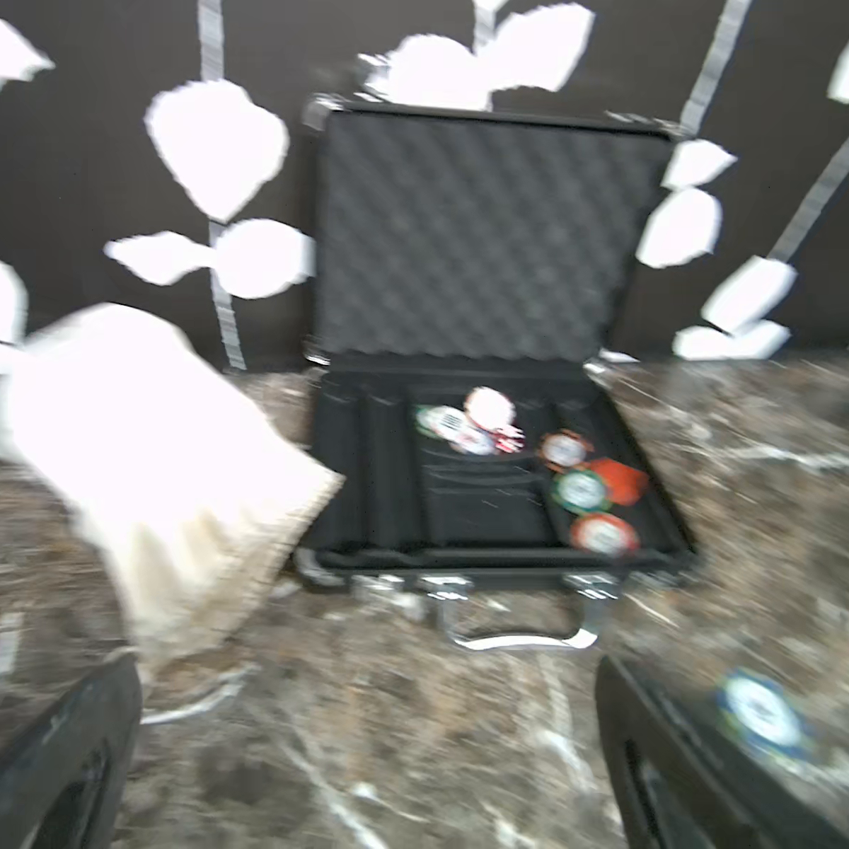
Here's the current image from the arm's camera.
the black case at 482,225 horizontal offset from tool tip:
right: 10.2cm
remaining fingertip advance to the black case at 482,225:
37.0cm
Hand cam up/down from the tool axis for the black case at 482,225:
up
